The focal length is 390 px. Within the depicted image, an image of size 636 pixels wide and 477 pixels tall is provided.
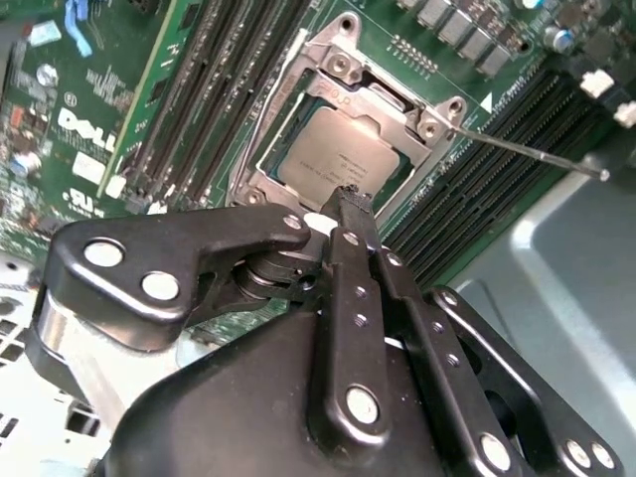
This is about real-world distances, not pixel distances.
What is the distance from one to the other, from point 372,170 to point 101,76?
119 millimetres

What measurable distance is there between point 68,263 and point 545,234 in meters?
0.188

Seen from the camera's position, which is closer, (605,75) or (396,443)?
(396,443)

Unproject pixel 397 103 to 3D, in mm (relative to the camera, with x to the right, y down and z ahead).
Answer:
(33, -53, 158)

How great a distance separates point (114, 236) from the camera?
7.4 cm

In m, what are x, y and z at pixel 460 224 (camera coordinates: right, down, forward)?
(0.070, -0.006, 0.191)

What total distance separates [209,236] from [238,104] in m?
0.091

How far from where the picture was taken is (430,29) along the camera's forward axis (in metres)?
0.144

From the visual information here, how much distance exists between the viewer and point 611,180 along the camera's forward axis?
16.4 centimetres

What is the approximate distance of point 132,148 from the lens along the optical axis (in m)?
0.159

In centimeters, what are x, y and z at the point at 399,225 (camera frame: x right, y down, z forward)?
(4.1, -0.5, 19.3)

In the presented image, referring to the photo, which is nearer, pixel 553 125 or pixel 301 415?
pixel 301 415

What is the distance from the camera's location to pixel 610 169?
167 millimetres

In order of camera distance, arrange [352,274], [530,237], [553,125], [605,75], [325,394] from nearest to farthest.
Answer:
[325,394], [352,274], [605,75], [553,125], [530,237]

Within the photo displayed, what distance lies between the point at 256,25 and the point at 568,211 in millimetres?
156

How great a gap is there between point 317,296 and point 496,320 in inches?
4.47

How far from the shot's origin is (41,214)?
196 mm

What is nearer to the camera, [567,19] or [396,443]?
[396,443]

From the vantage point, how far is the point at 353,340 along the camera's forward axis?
7.6 centimetres

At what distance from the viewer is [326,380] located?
65 millimetres

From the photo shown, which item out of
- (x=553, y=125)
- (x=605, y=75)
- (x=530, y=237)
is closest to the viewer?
(x=605, y=75)

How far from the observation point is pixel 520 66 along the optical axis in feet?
0.506

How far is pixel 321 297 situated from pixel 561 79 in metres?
0.131
